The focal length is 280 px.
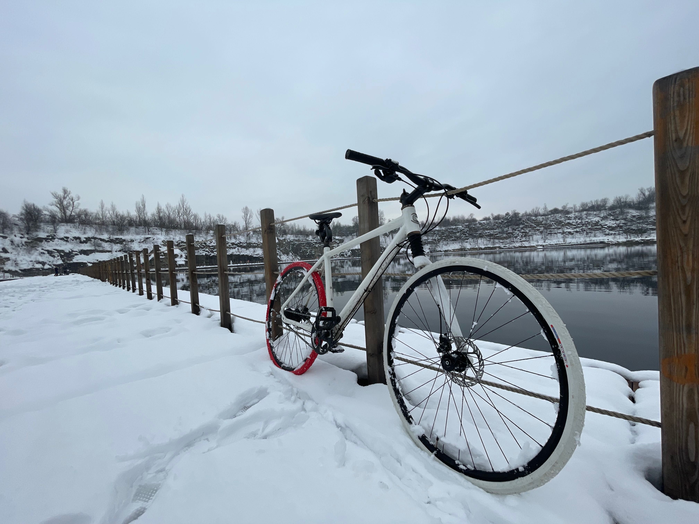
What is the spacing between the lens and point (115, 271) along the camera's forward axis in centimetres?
1045

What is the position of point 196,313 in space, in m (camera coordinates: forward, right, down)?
(3.86, -2.14, 0.71)

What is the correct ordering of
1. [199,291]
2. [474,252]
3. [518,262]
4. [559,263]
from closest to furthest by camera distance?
[474,252]
[518,262]
[559,263]
[199,291]

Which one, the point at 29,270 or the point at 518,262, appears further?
the point at 29,270

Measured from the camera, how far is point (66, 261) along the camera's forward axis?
3653cm

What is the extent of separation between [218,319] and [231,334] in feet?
2.56

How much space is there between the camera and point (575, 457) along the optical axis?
39.4 inches

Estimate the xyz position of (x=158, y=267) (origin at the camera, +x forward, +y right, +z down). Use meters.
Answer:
(5.10, -3.53, 0.10)

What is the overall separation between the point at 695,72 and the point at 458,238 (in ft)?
4.51

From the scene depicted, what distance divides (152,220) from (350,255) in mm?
62094

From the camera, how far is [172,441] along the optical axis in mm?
1133

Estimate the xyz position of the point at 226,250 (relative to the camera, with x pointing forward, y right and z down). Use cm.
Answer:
(300, -134, -12)

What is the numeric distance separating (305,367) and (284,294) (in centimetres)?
75

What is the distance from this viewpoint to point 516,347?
255 cm

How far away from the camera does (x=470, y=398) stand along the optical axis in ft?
5.25

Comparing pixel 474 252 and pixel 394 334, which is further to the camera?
pixel 474 252

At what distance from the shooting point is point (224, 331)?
2.85 meters

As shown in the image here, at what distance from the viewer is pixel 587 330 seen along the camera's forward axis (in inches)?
157

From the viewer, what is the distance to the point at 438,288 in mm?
1126

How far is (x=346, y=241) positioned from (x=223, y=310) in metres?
1.95

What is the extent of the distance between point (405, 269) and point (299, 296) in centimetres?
227

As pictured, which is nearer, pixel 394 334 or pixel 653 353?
pixel 394 334

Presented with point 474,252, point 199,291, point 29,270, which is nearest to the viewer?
point 474,252
